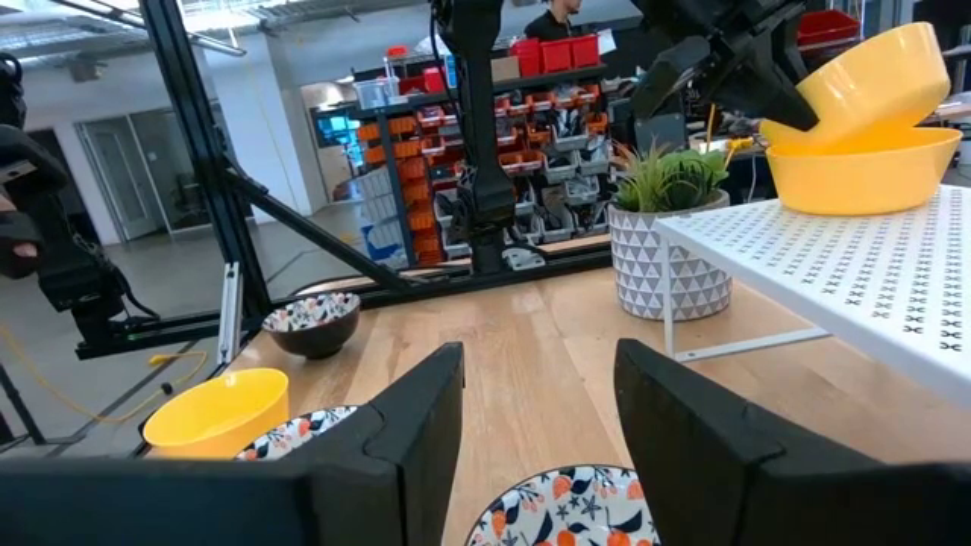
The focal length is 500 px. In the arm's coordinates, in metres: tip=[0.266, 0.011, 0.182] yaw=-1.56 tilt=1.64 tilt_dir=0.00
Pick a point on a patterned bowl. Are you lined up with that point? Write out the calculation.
Patterned bowl: pixel (578, 505)
Going straight down, the gripper lands: below the image
Offset right in the image ≈ 0.011 m
Offset up in the image ≈ 0.122 m
Image right, in the arm's axes = (cos(yaw), sin(yaw)) = (cos(-1.56), sin(-1.56)) = (0.011, -1.000)
Image up, in the arm's axes = (-sin(yaw), cos(yaw)) = (1.000, 0.011)
Move = offset right × image right + offset up × image up = 0.011 × (0.011, -1.000) + 0.122 × (1.000, 0.011) = (0.122, -0.010) m
New position = tip + move = (0.266, 0.011) + (0.122, -0.010) = (0.388, 0.001) m
Distance to move = √(0.122² + (-0.010)²) = 0.122 m
Lined up (within 0.02 m)? 0.122 ≥ 0.02, so no
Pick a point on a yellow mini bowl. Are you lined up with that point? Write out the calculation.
Yellow mini bowl: pixel (877, 179)
Going straight down, the gripper lands: below the image
Offset right in the image ≈ 0.259 m
Offset up in the image ≈ 0.247 m
Image right, in the arm's axes = (cos(yaw), sin(yaw)) = (cos(-1.56), sin(-1.56)) = (0.011, -1.000)
Image up, in the arm's axes = (-sin(yaw), cos(yaw)) = (1.000, 0.011)
Move = offset right × image right + offset up × image up = 0.259 × (0.011, -1.000) + 0.247 × (1.000, 0.011) = (0.250, -0.256) m
New position = tip + move = (0.266, 0.011) + (0.250, -0.256) = (0.516, -0.245) m
Distance to move = √(0.250² + (-0.256)²) = 0.358 m
Lined up (within 0.02 m)? 0.358 ≥ 0.02, so no
